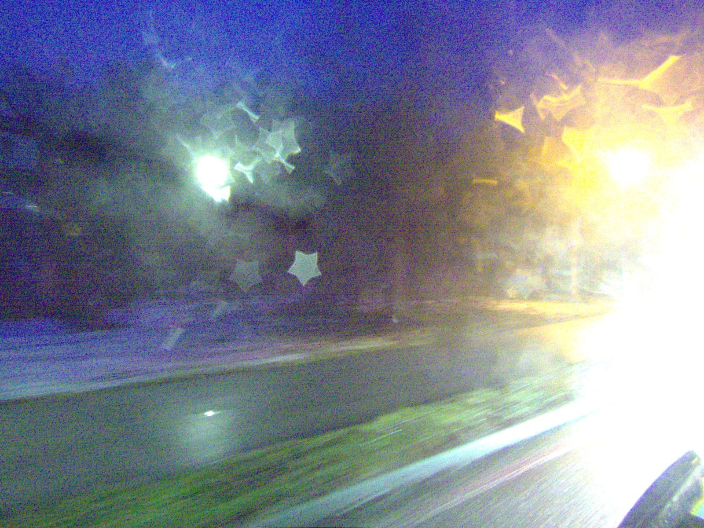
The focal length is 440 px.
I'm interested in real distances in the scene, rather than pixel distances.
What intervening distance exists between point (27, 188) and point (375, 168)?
15531 millimetres

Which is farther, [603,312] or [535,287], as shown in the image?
[535,287]

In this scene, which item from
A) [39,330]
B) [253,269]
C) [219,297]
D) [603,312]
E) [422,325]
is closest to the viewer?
[422,325]

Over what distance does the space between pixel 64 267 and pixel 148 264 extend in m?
2.91

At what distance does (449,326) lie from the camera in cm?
959

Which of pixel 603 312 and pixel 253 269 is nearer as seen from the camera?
pixel 603 312

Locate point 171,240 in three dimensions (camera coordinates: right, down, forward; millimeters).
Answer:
(-7735, -970, 18240)

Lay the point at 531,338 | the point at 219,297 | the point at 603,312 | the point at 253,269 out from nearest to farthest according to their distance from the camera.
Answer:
the point at 531,338, the point at 603,312, the point at 219,297, the point at 253,269

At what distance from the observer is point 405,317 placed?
11670 mm

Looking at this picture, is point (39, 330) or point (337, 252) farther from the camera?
point (337, 252)

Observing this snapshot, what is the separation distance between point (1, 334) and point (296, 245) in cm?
1055

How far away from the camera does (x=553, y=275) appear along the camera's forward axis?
24144 millimetres

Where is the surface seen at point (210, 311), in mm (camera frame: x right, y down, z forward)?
(-4770, 1525, 14406)

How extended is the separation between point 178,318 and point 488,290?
12554 mm

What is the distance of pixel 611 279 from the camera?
1113 inches

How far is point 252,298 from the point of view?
15.5m

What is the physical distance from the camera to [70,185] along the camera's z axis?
17665 mm

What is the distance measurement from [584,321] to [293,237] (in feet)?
37.8

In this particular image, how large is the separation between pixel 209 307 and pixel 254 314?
2326mm

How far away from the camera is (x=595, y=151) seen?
58.2 ft

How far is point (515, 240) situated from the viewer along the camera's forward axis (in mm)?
26082

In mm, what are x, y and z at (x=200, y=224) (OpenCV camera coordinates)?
(-6817, -1709, 19151)

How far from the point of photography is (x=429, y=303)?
16.4 m
